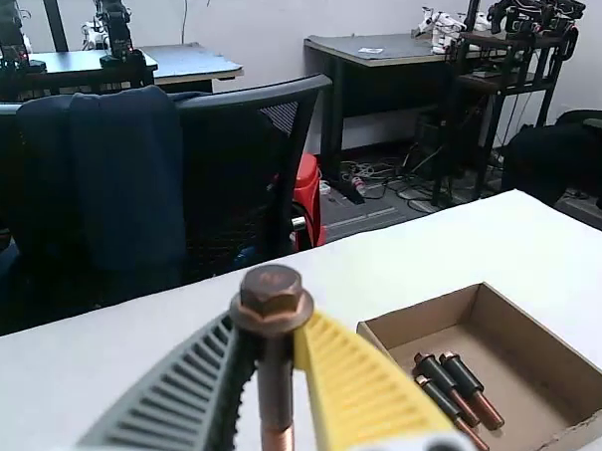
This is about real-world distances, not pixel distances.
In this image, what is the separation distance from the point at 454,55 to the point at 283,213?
1780 mm

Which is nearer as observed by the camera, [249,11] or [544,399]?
[544,399]

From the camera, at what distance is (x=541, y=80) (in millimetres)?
2273

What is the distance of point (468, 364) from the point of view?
0.524m

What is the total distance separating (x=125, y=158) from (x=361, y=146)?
2.367 metres

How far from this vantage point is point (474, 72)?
2.332 metres

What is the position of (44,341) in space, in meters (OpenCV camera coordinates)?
(-0.301, 0.136, 0.525)

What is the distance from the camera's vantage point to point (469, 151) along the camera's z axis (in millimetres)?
2589

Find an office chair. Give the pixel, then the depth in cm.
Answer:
(227,172), 83.2 cm

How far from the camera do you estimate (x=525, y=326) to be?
1.664ft

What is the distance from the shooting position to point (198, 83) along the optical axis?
5.703 feet

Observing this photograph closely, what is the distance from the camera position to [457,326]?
1.885 feet

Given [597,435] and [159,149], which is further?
[159,149]

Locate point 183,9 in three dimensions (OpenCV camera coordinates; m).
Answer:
(-0.571, -1.049, 2.185)

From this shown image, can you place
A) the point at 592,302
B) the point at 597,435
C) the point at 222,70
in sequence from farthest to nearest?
the point at 222,70 > the point at 592,302 > the point at 597,435

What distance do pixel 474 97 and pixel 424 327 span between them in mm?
2197

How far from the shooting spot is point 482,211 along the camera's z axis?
0.840 meters

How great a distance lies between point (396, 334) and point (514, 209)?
0.456 metres
